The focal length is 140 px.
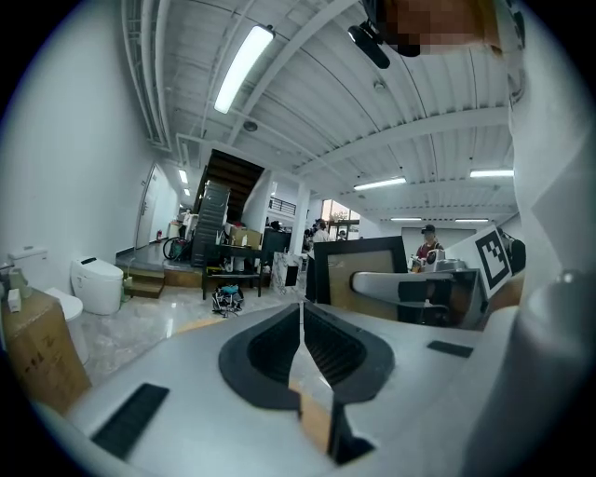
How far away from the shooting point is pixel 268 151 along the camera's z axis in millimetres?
2632

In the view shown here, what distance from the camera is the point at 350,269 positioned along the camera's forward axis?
0.483 feet

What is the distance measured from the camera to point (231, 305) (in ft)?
5.32

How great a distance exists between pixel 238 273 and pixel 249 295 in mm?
428

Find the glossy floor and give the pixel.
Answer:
(140, 326)

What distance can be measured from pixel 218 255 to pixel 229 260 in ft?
1.33

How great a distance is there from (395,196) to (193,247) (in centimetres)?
523.9

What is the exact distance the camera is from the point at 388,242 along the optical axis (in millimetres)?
153

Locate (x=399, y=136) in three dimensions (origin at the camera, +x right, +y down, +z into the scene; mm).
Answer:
(1359, -1385, 1472)

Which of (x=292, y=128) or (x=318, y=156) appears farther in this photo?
(x=318, y=156)

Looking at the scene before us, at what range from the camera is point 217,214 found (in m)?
2.45

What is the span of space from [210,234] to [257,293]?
1404 mm

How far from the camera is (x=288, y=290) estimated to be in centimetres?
266.4

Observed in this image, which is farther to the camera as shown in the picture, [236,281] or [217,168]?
[217,168]

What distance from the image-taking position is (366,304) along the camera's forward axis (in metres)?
0.13

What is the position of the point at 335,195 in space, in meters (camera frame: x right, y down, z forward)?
(1.096, -1.295, 4.268)

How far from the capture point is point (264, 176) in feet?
11.28

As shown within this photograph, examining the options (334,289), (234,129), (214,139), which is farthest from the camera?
(214,139)
